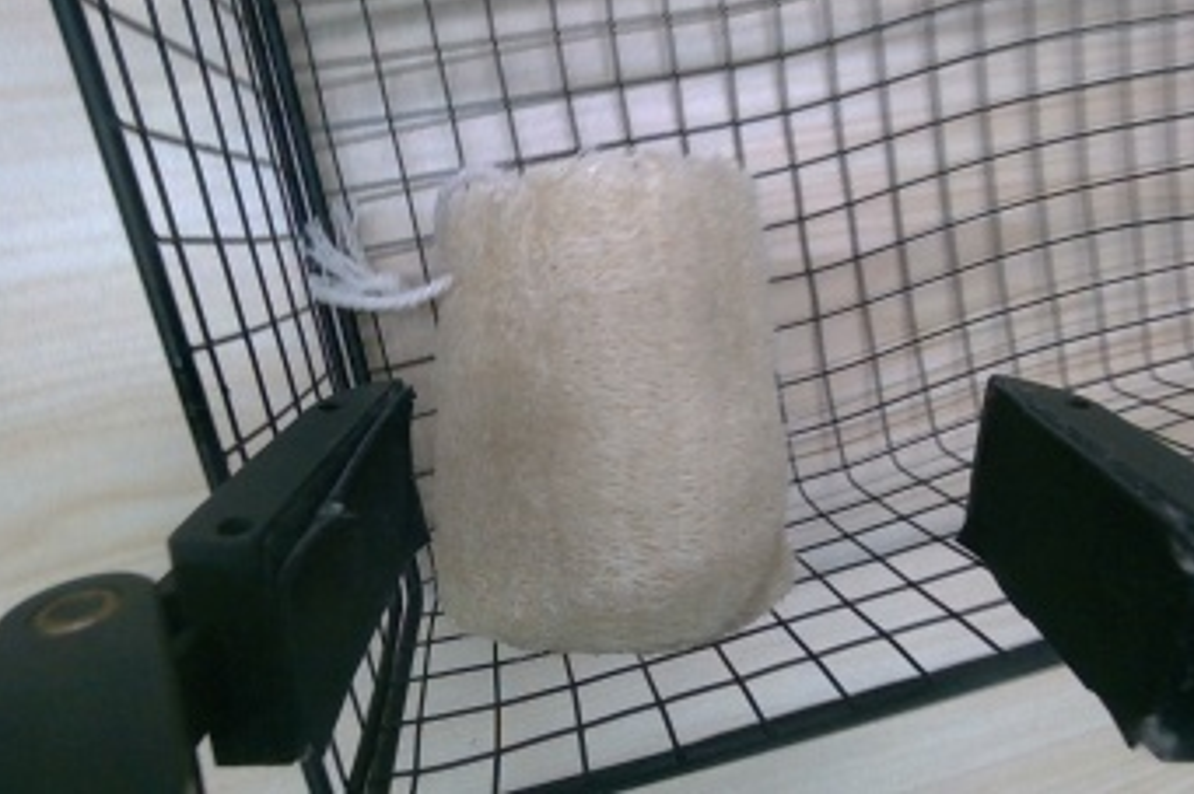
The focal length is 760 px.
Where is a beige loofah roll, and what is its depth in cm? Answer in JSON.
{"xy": [607, 491], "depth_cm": 11.6}
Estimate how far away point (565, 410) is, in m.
0.12
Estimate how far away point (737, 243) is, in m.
0.13
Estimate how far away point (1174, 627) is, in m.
0.07
